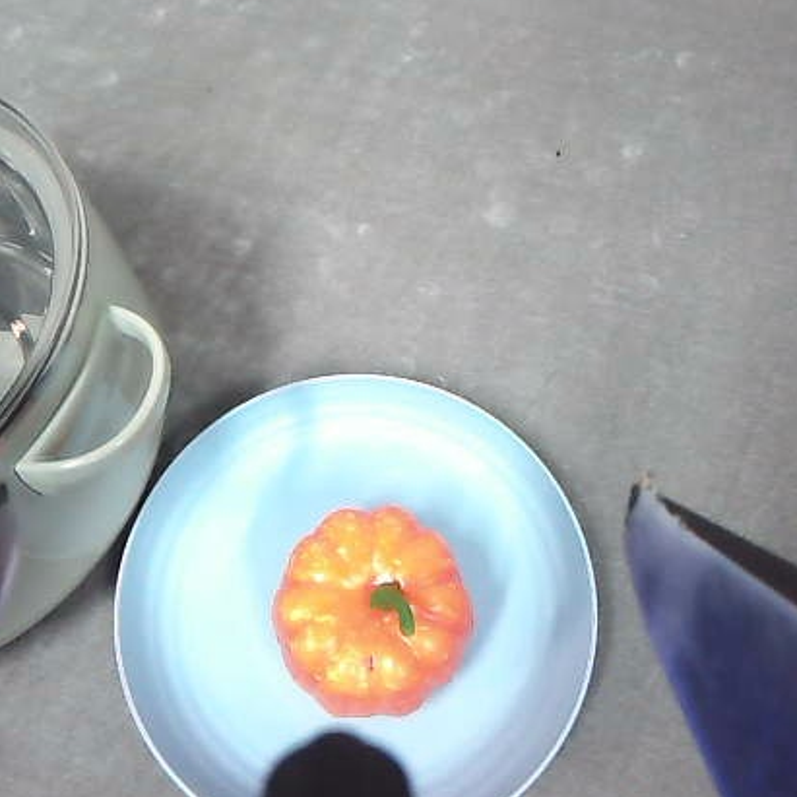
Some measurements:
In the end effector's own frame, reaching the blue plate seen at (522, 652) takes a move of 83 millimeters right, 182 millimeters down and 178 millimeters forward.
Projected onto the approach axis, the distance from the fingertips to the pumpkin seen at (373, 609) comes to 152 millimeters.
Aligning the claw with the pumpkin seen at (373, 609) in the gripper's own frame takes 19 millimeters right and 140 millimeters down.
